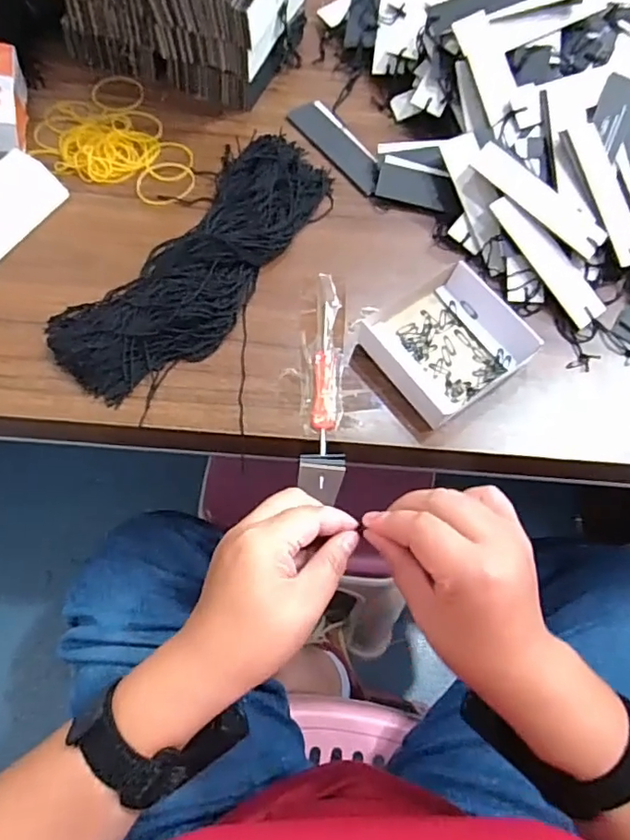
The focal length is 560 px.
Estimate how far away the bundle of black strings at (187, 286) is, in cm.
45.7
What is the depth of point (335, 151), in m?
0.53
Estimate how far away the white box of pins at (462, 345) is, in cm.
44.3
